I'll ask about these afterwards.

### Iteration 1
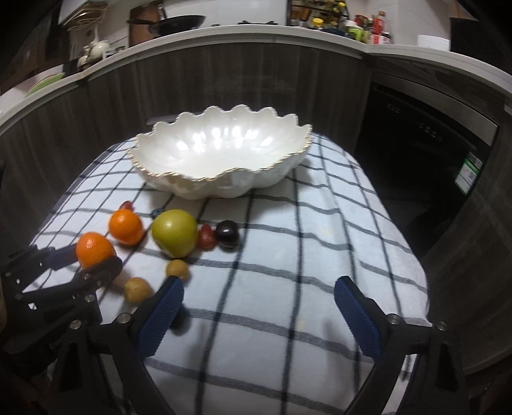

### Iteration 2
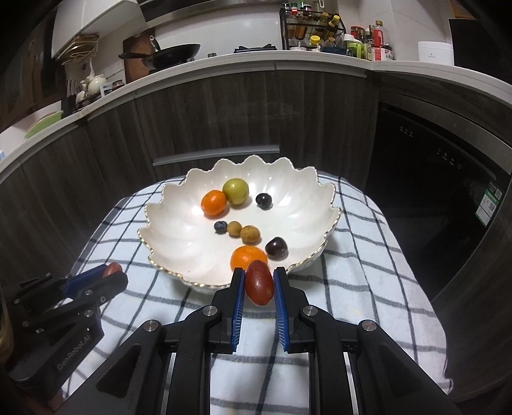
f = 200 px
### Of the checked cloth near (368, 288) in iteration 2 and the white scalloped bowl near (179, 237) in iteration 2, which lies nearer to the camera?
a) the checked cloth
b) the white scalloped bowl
a

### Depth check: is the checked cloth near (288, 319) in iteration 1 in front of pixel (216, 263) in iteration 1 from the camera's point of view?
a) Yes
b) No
a

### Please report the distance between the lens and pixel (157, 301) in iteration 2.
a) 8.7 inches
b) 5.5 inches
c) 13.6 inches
a

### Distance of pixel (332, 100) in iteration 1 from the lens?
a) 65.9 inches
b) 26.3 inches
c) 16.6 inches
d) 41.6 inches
b

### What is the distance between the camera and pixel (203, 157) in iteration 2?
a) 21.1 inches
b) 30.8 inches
b

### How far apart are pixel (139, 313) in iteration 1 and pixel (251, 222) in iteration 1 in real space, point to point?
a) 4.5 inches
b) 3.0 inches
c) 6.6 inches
c

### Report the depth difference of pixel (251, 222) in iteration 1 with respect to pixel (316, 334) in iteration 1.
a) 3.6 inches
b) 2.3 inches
a

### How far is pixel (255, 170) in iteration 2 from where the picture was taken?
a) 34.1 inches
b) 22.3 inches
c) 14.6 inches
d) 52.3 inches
c

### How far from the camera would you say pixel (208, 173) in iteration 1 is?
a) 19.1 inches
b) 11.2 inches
b

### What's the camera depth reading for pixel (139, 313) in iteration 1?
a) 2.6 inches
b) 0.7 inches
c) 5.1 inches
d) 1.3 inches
a

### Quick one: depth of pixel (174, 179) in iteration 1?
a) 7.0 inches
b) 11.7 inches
a

